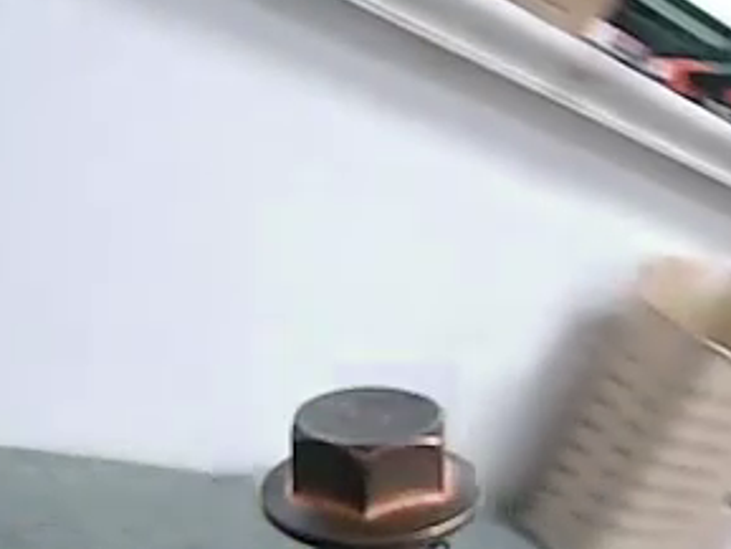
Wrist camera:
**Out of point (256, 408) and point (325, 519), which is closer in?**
Point (325, 519).

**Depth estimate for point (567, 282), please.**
633 mm.

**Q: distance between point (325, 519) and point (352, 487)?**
5 mm.

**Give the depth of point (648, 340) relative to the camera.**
647 mm.

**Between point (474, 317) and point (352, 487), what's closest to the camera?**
Point (352, 487).

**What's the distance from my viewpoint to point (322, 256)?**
547 mm.

